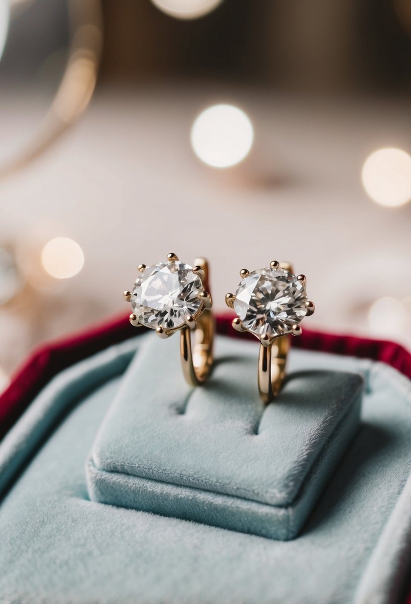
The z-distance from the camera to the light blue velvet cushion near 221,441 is 11.9cm.
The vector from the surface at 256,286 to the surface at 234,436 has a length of 1.8cm.
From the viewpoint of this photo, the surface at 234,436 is 12.0cm away.
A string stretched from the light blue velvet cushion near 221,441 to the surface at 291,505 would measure 1.2cm.
